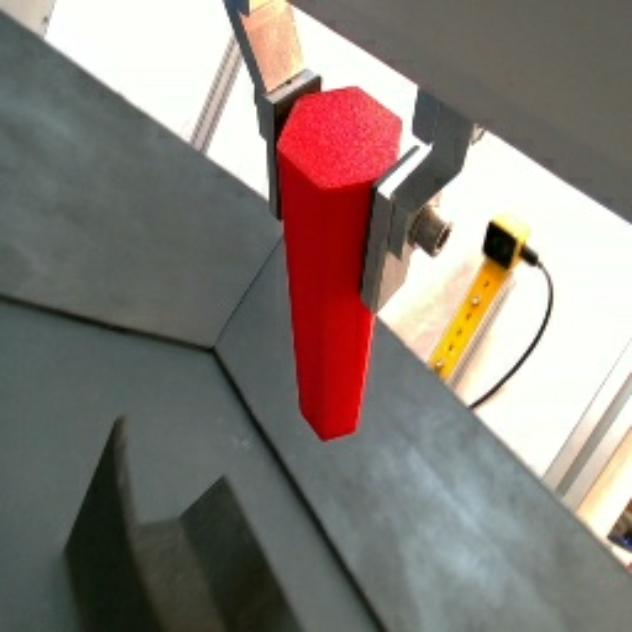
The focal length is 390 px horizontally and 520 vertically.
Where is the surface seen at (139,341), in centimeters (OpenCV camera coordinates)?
(-19.2, 2.0, 43.8)

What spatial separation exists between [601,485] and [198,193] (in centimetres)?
55.2

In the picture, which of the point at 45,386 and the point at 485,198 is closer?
the point at 45,386

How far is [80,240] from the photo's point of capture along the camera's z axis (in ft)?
1.301

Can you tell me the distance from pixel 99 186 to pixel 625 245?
61.3 cm

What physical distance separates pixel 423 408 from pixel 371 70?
0.521 meters

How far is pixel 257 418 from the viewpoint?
455 millimetres

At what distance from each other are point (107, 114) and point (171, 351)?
0.215 meters

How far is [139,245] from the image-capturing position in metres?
0.448

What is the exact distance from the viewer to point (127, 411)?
0.345m

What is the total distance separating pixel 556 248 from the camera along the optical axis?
50.5cm

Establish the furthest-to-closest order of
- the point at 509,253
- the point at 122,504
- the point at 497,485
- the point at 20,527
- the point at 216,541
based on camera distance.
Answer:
the point at 509,253 > the point at 497,485 > the point at 216,541 > the point at 20,527 > the point at 122,504

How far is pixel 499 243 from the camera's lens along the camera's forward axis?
0.484 m

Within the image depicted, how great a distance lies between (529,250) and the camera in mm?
470

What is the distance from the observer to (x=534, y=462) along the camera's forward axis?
1.585 feet

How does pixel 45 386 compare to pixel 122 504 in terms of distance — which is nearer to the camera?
pixel 122 504

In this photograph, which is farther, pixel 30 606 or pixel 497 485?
pixel 497 485

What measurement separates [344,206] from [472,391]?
0.491m

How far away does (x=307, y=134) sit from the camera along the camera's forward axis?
0.125 m

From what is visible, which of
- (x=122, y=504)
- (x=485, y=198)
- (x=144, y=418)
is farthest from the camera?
(x=485, y=198)

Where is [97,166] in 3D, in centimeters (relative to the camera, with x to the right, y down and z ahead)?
(-23.0, -12.4, 41.8)

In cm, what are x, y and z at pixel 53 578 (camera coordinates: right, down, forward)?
(-14.2, 10.8, 21.2)

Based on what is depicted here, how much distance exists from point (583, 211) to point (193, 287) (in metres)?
0.510
